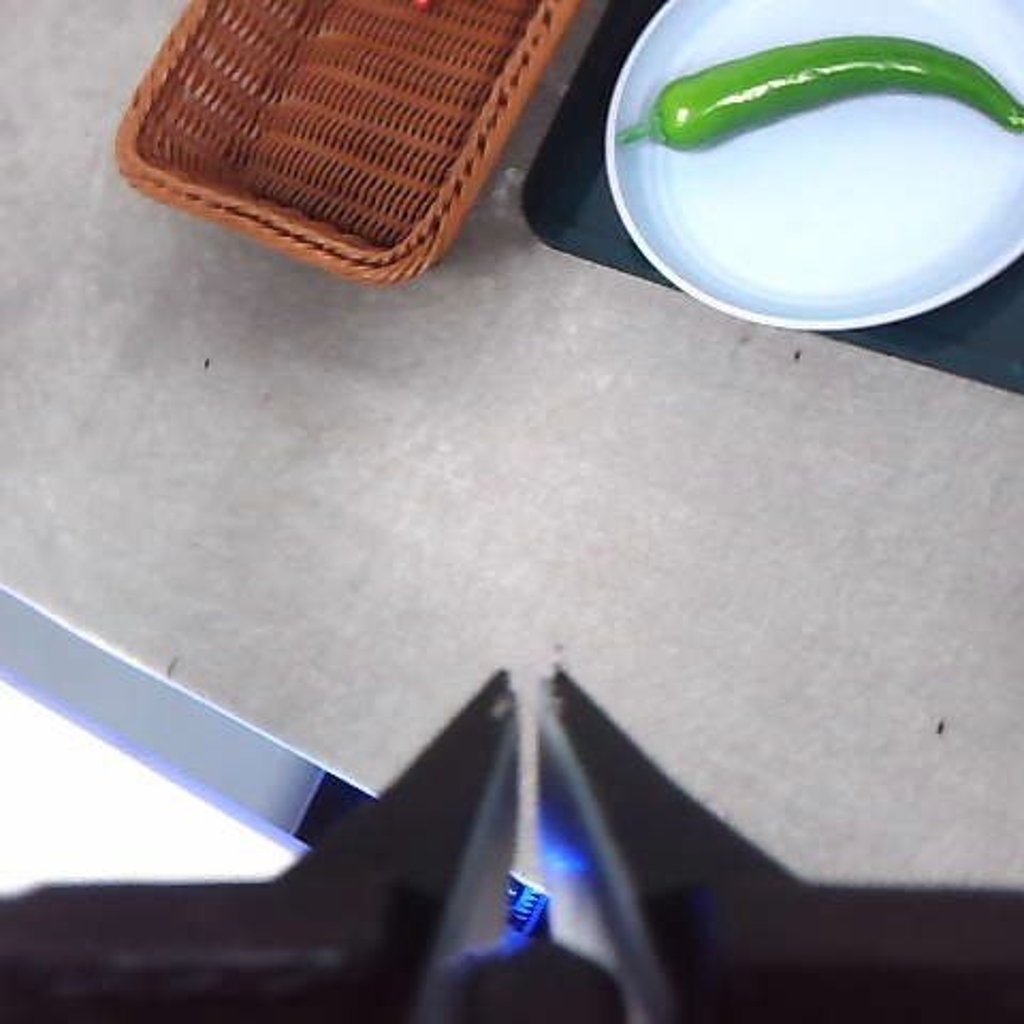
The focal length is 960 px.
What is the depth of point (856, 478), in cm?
40.5
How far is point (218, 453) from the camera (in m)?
0.492
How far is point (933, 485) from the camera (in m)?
0.396
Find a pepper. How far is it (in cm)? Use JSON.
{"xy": [756, 90], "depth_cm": 42.0}
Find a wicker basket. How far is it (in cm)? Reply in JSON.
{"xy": [338, 129], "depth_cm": 50.3}
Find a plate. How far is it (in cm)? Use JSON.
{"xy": [865, 212], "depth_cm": 42.4}
